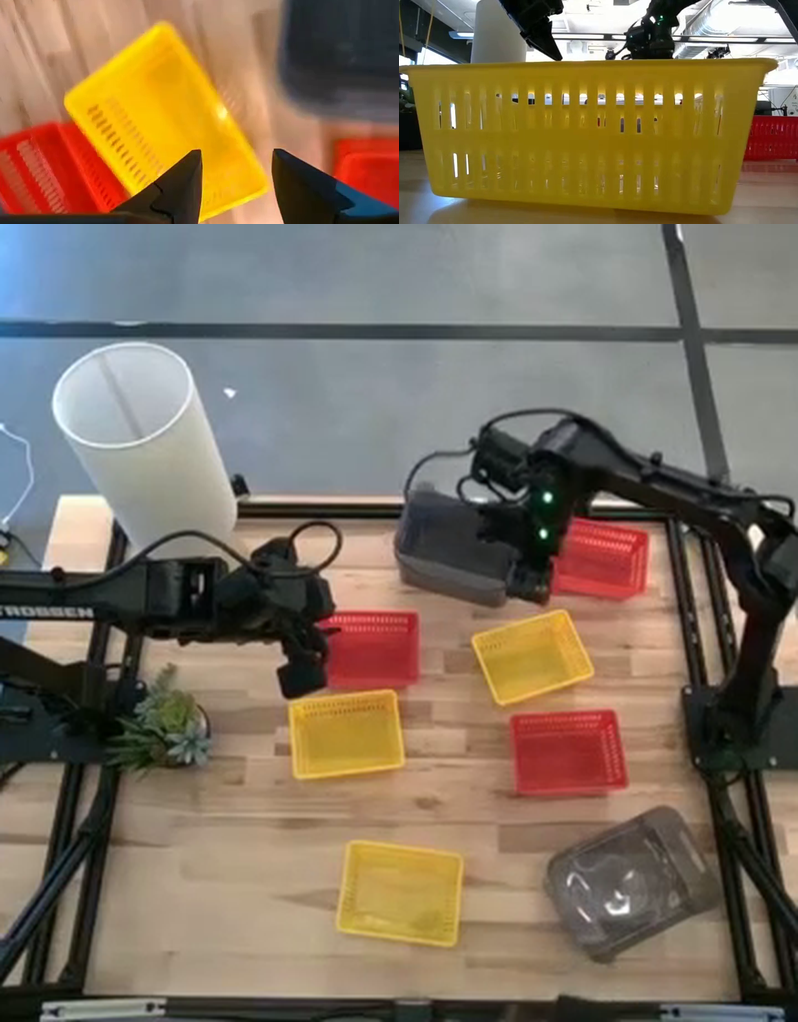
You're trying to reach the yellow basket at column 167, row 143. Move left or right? Relative to the end effector, the yellow basket at column 167, row 143 falls on the left.
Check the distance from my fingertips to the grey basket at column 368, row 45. Distance from the claw tips to the grey basket at column 368, row 45 is estimated at 176 mm.
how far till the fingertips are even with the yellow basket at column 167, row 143 The axial distance from the jaws to the yellow basket at column 167, row 143 is 146 mm.
